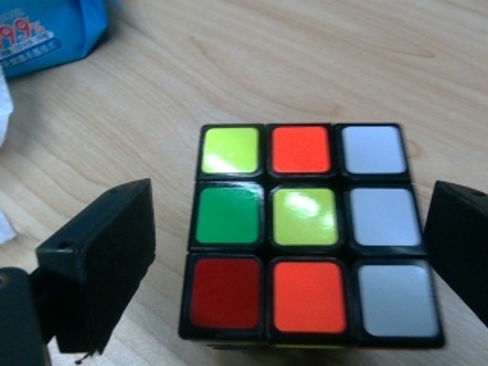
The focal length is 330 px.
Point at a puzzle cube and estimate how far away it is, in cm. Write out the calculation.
Position in the image: (310, 229)
Edges: (189, 236), (420, 235)
Apparent size = √((420 - 189)² + (236 - 235)²) = 231 px
Real size ≈ 5.3 cm
Depth = focal length · real size / apparent size = 330 · 5.3 / 231 = 7.6 cm
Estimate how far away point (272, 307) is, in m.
0.07
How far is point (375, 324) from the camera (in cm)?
6.5
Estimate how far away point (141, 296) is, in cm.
12.6
